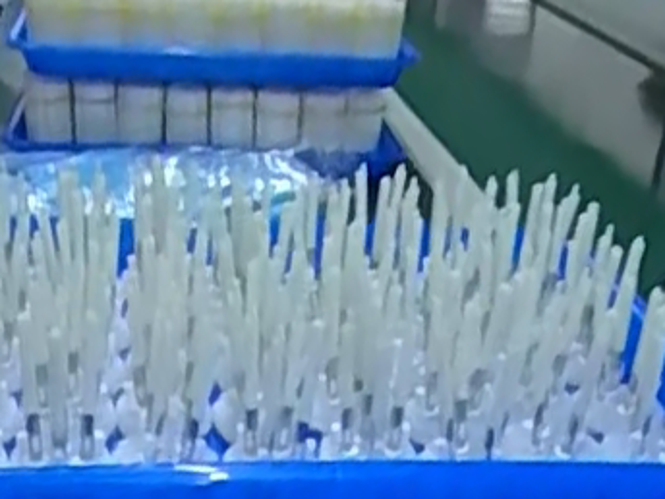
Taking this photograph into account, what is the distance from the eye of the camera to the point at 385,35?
3.411ft

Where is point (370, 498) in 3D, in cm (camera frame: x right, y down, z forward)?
(1.3, 8.7, 41.3)

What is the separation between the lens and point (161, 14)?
97.1cm

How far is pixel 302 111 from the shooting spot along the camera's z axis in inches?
38.34

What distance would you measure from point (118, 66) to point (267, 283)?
0.481 meters

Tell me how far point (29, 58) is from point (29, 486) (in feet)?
1.882

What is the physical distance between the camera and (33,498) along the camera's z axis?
39.5 centimetres

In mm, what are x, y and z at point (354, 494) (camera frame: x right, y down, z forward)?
(8, 85, 410)

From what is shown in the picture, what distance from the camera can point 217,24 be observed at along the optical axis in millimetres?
1002

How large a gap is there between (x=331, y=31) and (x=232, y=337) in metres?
0.577

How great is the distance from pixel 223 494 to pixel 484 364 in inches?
4.90

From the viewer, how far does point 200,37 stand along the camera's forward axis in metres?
1.009

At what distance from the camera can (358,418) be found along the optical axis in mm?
445

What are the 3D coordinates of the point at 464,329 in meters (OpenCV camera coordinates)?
(0.052, 0.031, 0.468)

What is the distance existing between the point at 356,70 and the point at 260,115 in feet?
0.280

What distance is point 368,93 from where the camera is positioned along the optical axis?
100.6 centimetres

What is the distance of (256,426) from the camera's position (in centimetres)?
42.6
